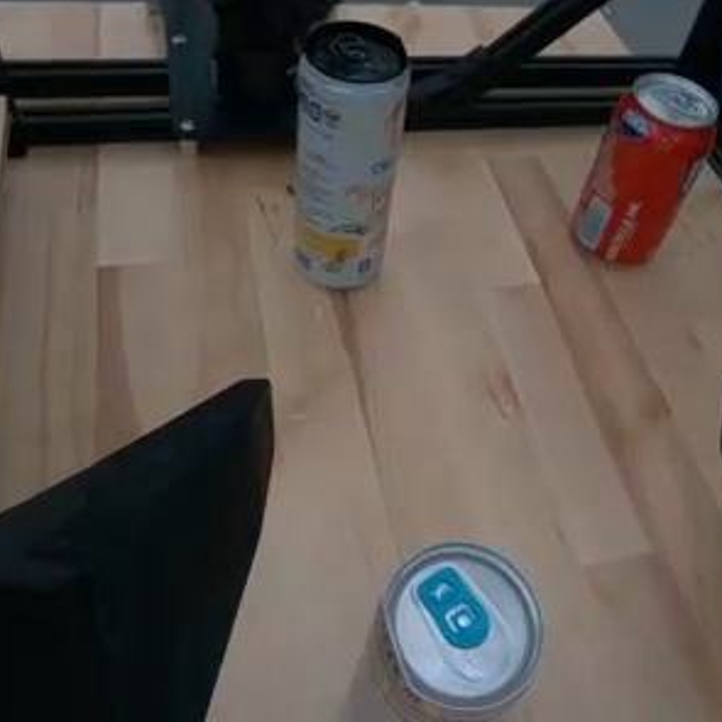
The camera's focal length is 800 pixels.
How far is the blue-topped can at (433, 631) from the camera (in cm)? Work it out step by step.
Physical span ≈ 5.2 cm
Edges: (375, 631), (542, 631)
Span in pixels = 542 - 375 = 167 px
Depth = focal length × physical span / span in pixels = 800 × 5.2 / 167 = 24.9 cm
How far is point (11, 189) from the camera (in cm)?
51.3
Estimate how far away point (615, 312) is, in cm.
53.1
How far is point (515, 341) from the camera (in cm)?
50.0
